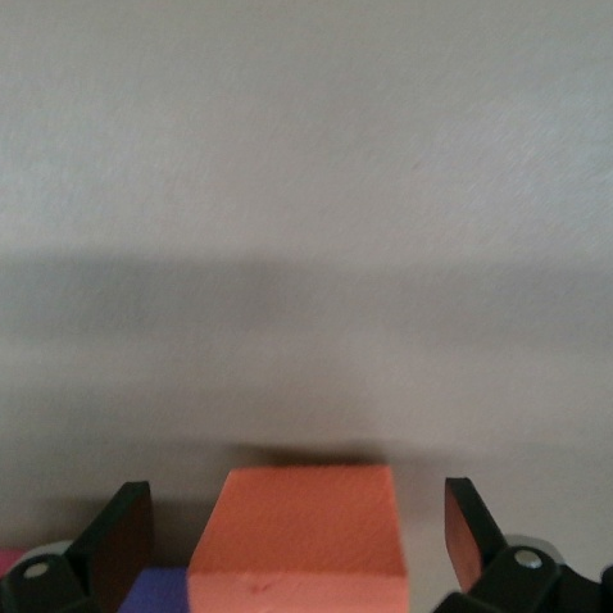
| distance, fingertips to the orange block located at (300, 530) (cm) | 2.0 |
